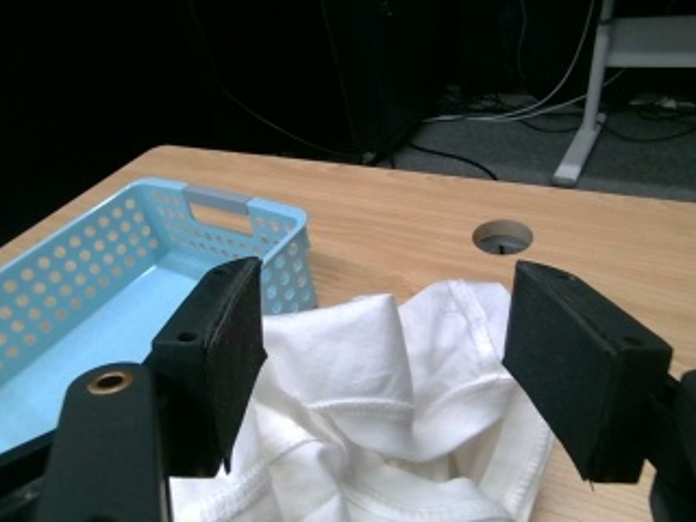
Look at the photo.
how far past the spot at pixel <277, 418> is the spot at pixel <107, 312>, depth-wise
224 mm

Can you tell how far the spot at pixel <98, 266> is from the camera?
424 mm

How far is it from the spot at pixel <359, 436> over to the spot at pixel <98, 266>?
335 mm

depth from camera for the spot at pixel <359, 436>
189 mm

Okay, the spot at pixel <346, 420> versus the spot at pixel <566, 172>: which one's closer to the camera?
the spot at pixel <346, 420>

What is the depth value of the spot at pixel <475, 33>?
1837 mm

